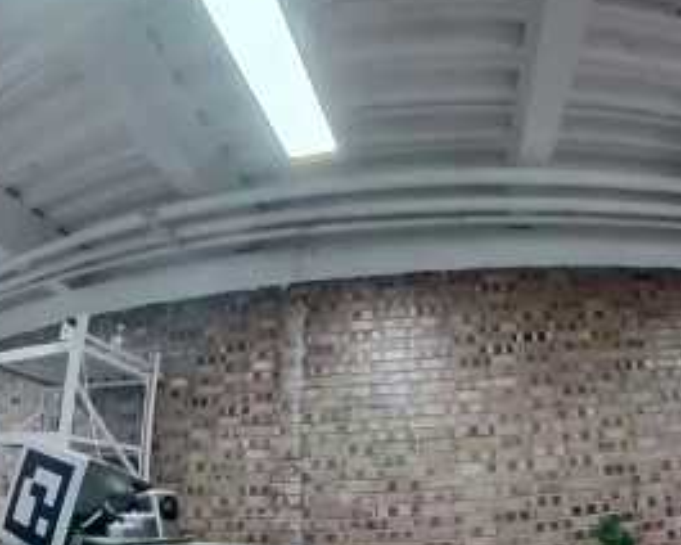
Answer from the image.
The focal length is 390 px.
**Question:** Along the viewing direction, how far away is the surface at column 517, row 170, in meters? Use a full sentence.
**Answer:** From where the picture was taken, the surface at column 517, row 170 is about 1.69 meters away.

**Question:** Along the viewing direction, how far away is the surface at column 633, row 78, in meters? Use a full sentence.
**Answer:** From where the picture was taken, the surface at column 633, row 78 is about 1.53 meters away.

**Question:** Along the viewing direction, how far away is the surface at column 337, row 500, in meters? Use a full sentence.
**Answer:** From where the picture was taken, the surface at column 337, row 500 is about 1.64 meters away.

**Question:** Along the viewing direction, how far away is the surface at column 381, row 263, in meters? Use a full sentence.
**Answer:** From where the picture was taken, the surface at column 381, row 263 is about 2.22 meters away.

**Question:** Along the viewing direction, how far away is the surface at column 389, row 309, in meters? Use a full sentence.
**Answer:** From where the picture was taken, the surface at column 389, row 309 is about 2.07 meters away.

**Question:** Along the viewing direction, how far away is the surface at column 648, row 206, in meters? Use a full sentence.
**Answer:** From where the picture was taken, the surface at column 648, row 206 is about 1.61 meters away.

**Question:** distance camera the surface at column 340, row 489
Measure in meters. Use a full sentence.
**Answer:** The surface at column 340, row 489 lies at roughly 1.66 meters from the camera.

